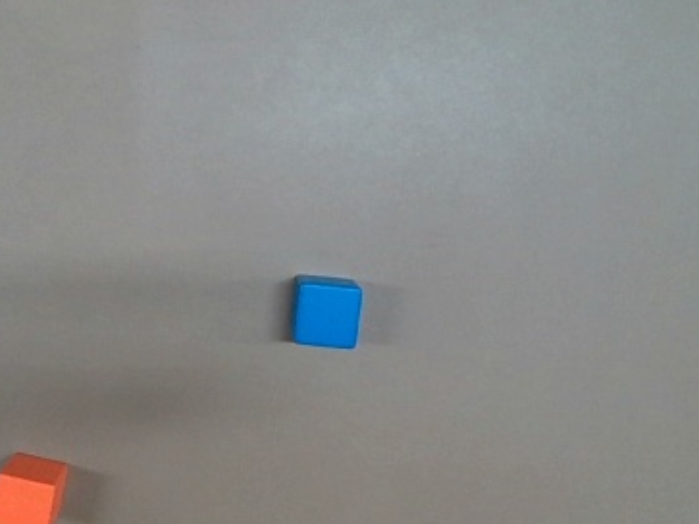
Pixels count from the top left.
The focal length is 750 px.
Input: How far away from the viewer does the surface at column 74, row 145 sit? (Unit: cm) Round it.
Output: 59
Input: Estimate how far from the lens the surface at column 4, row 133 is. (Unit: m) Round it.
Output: 0.59
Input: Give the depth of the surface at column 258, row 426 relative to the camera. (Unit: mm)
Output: 643
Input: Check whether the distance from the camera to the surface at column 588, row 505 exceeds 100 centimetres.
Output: no
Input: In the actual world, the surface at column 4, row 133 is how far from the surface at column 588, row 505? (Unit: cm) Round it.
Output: 60
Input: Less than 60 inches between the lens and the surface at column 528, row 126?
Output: yes
